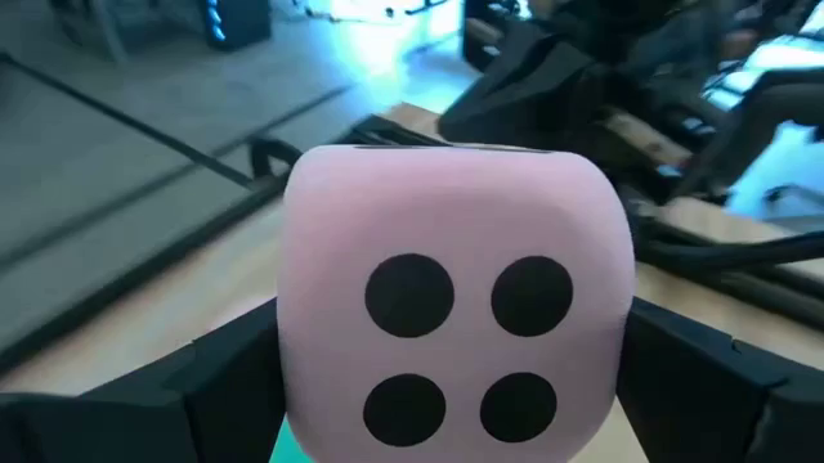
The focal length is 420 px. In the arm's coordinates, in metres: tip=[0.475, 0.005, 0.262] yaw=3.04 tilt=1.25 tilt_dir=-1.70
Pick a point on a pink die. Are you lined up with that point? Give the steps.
Pink die: at (456, 281)
Spot straight below the gripper: (453, 308)
Offset right in the image ≈ -0.004 m
Offset up in the image ≈ -0.017 m (as if seen from straight overhead; perspective puts the point's pixel above the landing spot)
Image right, in the arm's axes = (cos(yaw), sin(yaw)) = (cos(3.04), sin(3.04)) = (-0.995, 0.101)
Image up, in the arm's axes = (-sin(yaw), cos(yaw)) = (-0.101, -0.995)
Move = offset right × image right + offset up × image up = -0.004 × (-0.995, 0.101) + (-0.017) × (-0.101, -0.995) = (0.006, 0.017) m
New position = tip + move = (0.475, 0.005) + (0.006, 0.017) = (0.481, 0.022) m
Distance to move = √(0.006² + 0.017²) = 0.018 m
Lined up (within 0.02 m)? 0.018 < 0.02, so yes
